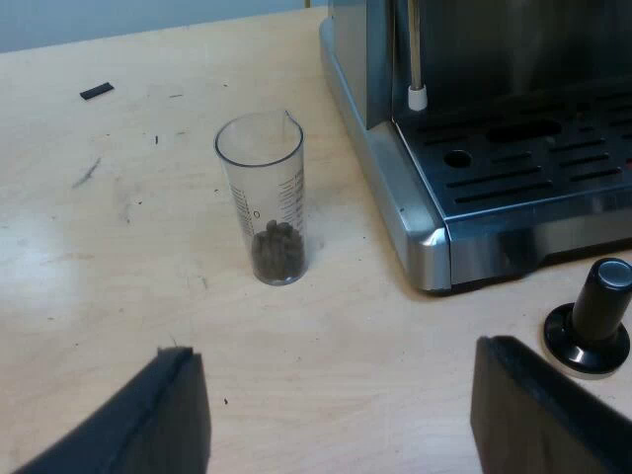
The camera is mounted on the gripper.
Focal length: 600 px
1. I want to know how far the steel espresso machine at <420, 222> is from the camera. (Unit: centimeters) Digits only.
37.8
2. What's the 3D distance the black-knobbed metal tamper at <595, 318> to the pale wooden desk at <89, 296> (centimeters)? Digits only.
32.6
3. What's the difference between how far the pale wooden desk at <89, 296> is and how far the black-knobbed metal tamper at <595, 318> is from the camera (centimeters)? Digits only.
8.5
